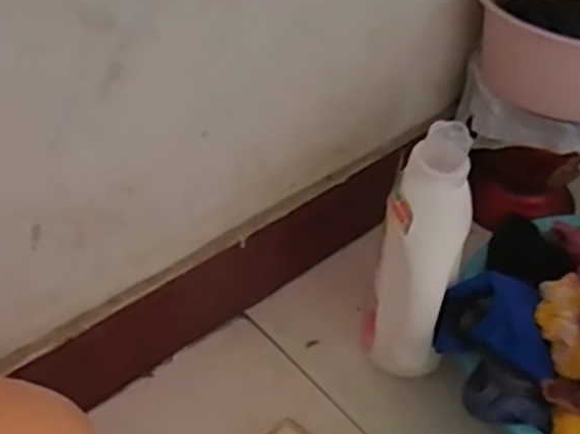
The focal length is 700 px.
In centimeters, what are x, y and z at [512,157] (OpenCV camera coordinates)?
(30.0, -8.0, 93.1)

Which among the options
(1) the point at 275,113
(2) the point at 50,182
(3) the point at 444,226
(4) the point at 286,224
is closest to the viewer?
(2) the point at 50,182

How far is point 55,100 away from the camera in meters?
0.587

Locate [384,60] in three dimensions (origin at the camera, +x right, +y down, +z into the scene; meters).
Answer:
(0.115, -0.191, 0.846)

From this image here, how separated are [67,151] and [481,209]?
1.960 ft

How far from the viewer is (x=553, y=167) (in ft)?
2.985

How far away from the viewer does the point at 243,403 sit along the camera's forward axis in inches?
31.25

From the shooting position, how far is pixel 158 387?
0.821 m

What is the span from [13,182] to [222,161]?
21.9 centimetres

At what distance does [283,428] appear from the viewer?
2.463 feet

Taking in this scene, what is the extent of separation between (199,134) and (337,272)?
327mm

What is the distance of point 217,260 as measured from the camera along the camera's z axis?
2.657ft

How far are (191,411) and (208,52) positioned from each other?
1.312 feet

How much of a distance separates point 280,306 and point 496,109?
0.377 m

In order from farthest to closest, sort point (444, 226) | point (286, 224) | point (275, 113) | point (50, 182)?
point (286, 224) > point (275, 113) > point (444, 226) > point (50, 182)

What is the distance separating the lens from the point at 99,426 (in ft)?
2.564

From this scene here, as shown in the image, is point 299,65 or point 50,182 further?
point 299,65

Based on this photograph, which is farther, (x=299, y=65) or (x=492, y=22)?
(x=492, y=22)

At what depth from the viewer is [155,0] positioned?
59.1 cm

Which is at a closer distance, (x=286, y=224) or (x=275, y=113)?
(x=275, y=113)

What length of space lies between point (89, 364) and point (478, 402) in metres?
0.404

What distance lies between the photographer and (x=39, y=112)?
0.585 m

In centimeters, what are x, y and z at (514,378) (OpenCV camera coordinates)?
(20.9, 15.1, 64.9)
